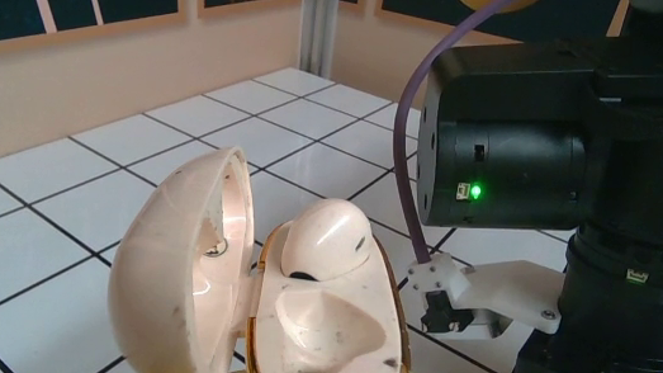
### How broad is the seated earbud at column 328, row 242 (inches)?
around 0.6 in

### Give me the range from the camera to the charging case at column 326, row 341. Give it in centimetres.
around 7.3 cm

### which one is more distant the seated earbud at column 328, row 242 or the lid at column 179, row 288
the seated earbud

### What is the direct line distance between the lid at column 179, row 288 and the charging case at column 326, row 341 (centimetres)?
around 2.6 cm

